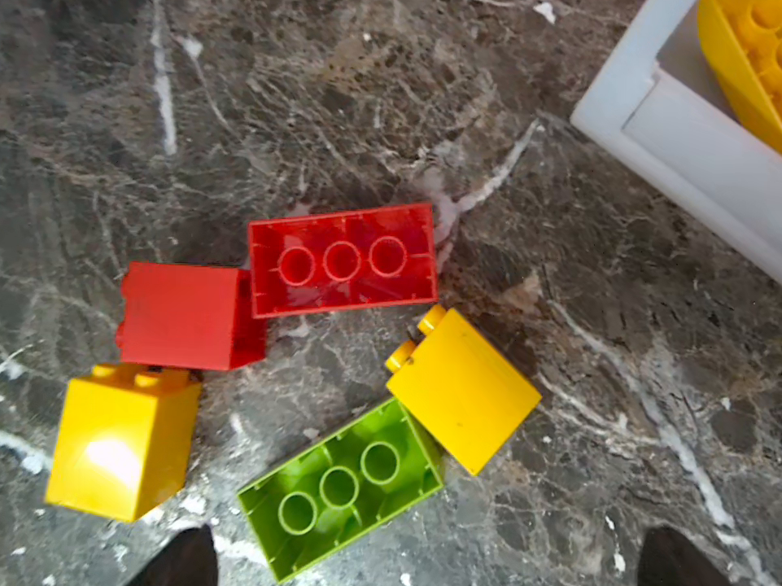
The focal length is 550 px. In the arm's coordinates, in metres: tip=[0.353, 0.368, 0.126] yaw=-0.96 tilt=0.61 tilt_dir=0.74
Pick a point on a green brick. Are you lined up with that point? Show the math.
Green brick: at (366, 473)
Going straight down, the gripper lands at: (446, 452)
Gap right in the picture ≈ -0.027 m
Gap up in the picture ≈ -0.008 m
Picture right, in the arm's axes = (cos(yaw), sin(yaw)) = (cos(-0.96), sin(-0.96)) = (0.574, -0.819)
Picture up, in the arm's axes = (-sin(yaw), cos(yaw)) = (0.819, 0.574)
Move = gap right * picture right + gap up * picture up = -0.027 * (0.574, -0.819) + (-0.008) * (0.819, 0.574) = (-0.022, 0.018) m
Target = tip + move = (0.353, 0.368) + (-0.022, 0.018) = (0.331, 0.386) m
Length of the move = sqrt((-0.022)^2 + 0.018^2) = 0.028 m
Lined up (within 0.02 m)? 0.028 >= 0.02, so no
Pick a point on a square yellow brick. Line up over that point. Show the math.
Square yellow brick: at (128, 422)
Going straight down, the gripper lands at: (446, 452)
Gap right in the picture ≈ -0.104 m
Gap up in the picture ≈ 0.006 m
Picture right, in the arm's axes = (cos(yaw), sin(yaw)) = (cos(-0.96), sin(-0.96)) = (0.574, -0.819)
Picture up, in the arm's axes = (-sin(yaw), cos(yaw)) = (0.819, 0.574)
Move = gap right * picture right + gap up * picture up = -0.104 * (0.574, -0.819) + 0.006 * (0.819, 0.574) = (-0.055, 0.089) m
Target = tip + move = (0.353, 0.368) + (-0.055, 0.089) = (0.298, 0.457) m
Length of the move = sqrt((-0.055)^2 + 0.089^2) = 0.105 m
Lined up already (within 0.02 m)? 0.105 >= 0.02, so no
